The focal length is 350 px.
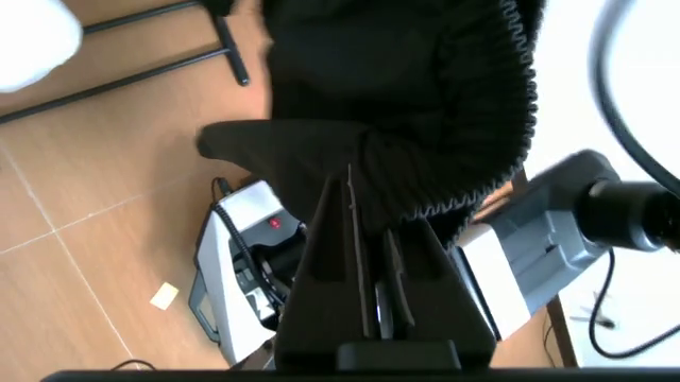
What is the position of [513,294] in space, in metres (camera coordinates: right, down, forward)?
(0.221, 0.130, 0.432)

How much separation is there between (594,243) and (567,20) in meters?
0.980

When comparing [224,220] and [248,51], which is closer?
[224,220]

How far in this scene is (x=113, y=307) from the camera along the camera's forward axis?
1.019 metres

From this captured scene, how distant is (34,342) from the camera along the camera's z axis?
95.5cm

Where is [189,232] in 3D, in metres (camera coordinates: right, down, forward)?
(-0.464, 0.133, 1.091)

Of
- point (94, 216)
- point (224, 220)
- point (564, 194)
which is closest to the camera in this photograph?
point (564, 194)

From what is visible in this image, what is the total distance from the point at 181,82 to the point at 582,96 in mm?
1335

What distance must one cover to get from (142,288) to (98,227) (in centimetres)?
22.1

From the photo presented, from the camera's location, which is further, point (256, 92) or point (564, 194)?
point (256, 92)

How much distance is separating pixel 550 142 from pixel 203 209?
4.331ft

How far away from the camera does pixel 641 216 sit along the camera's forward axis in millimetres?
389

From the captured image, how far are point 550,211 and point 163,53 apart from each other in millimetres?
1108

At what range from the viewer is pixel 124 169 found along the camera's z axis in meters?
1.034

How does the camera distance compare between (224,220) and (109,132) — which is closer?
(224,220)

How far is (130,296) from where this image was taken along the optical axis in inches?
40.72

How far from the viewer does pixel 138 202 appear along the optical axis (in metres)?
1.043

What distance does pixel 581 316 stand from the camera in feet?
6.135

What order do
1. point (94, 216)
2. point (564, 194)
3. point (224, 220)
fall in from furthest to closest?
point (94, 216)
point (224, 220)
point (564, 194)

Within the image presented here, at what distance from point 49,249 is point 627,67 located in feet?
5.832

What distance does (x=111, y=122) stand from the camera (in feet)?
3.352

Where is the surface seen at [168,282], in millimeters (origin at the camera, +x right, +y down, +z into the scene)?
(-522, 285, 1070)

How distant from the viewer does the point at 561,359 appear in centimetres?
205.1
